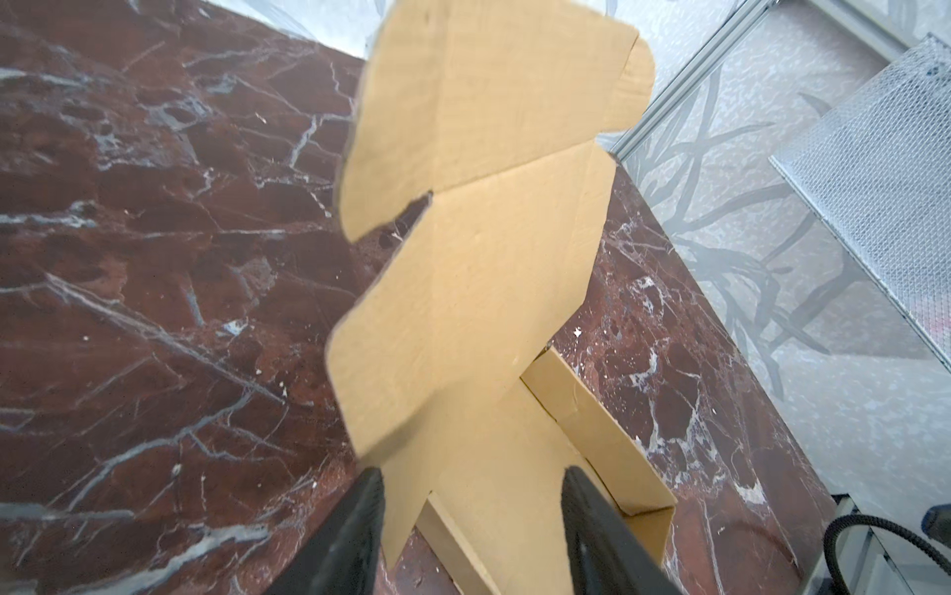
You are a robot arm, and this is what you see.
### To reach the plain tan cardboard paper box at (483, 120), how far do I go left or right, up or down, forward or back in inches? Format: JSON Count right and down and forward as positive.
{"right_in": 0, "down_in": -3, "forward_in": 1}

